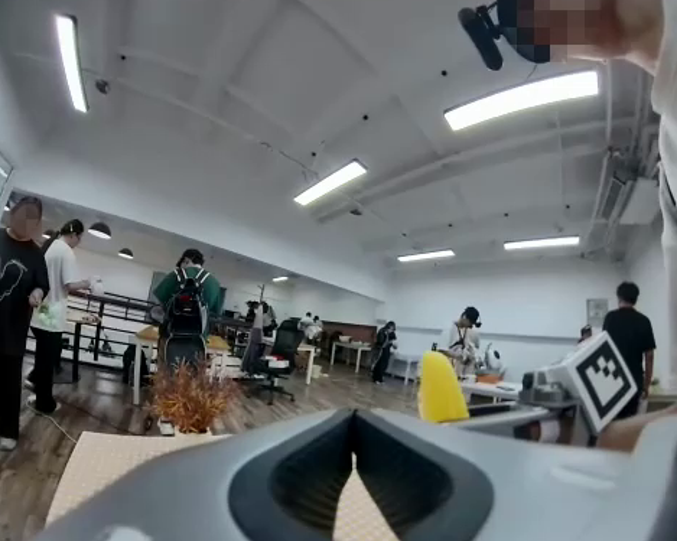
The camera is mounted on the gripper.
the spot at (407, 277) z-depth: 5.3 metres
less depth (the spot at (322, 121) vs the spot at (357, 370)): the spot at (322, 121)
range to the spot at (329, 98): 2.3 metres
camera-to-spot at (309, 396) distance: 3.0 metres
the spot at (341, 296) camera range: 5.5 metres
dist the spot at (341, 296) to the spot at (357, 370): 1.9 metres
